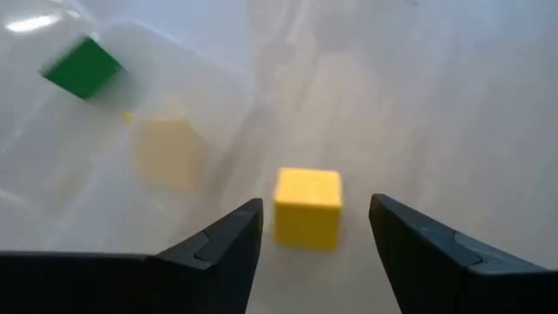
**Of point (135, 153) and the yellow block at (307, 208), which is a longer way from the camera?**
Comparing point (135, 153) with the yellow block at (307, 208), the object at greater depth is point (135, 153).

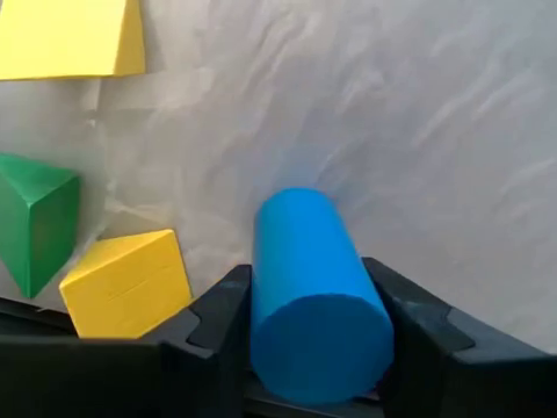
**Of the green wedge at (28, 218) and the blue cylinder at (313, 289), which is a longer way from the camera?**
Comparing the green wedge at (28, 218) with the blue cylinder at (313, 289), the object at greater depth is the green wedge.

